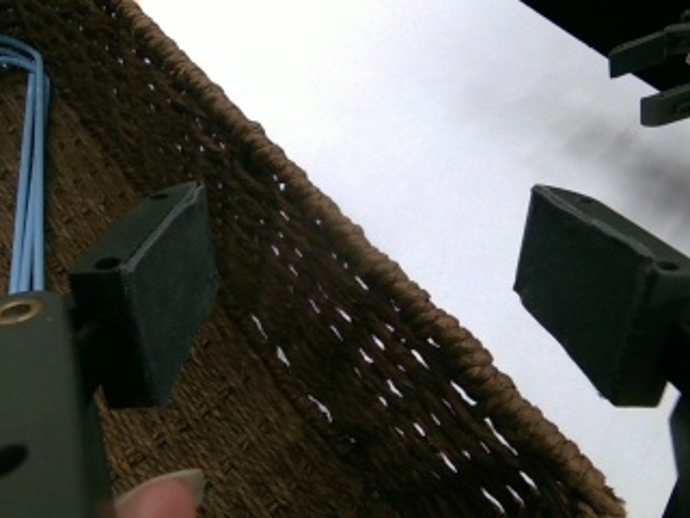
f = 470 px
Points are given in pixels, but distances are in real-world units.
Euclidean distance the spot at column 445, row 48 to the spot at column 330, row 193 = 24.8cm
range the spot at column 11, row 48 to the spot at column 563, row 65 = 49.6cm
camera range gap the spot at column 563, row 65 over the spot at column 330, row 193 = 19.1cm
the spot at column 167, row 372 / the spot at column 350, row 83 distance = 34.4cm
depth margin the spot at column 445, row 48 over the spot at column 350, row 83 = 7.4cm
farther from camera (the spot at column 11, row 48 vs the spot at column 167, row 372) = the spot at column 11, row 48
camera range to the spot at column 33, row 121 = 26.7cm
